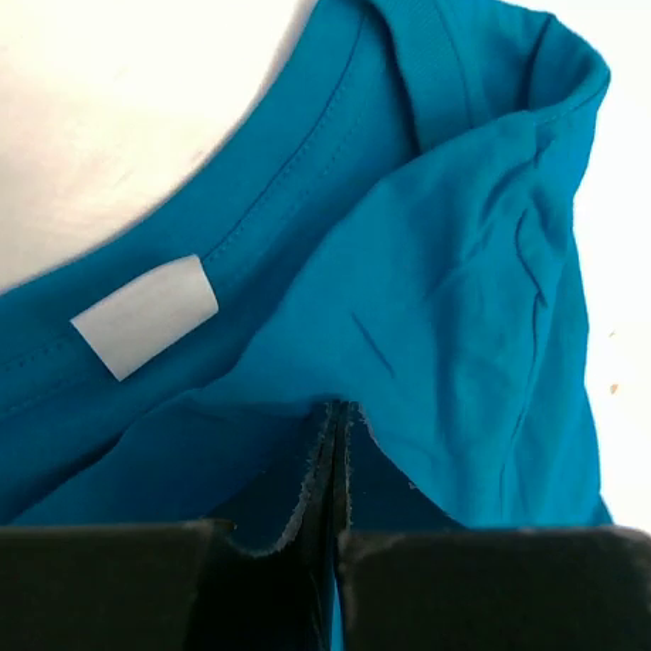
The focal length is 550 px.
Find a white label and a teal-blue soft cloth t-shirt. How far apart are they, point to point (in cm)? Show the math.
White label: at (156, 309), depth ≈ 12.3 cm
Teal-blue soft cloth t-shirt: at (377, 226), depth ≈ 14.5 cm
Difference across the image ≈ 5.4 cm
Depth difference = 14.5 - 12.3 = 2.2 cm
Straight-line distance = √(difference across the image² + depth difference²) = √(5.4² + 2.2²) = 5.8 cm
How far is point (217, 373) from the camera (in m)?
0.132
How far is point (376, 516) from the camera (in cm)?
7.5
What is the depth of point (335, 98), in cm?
13.6
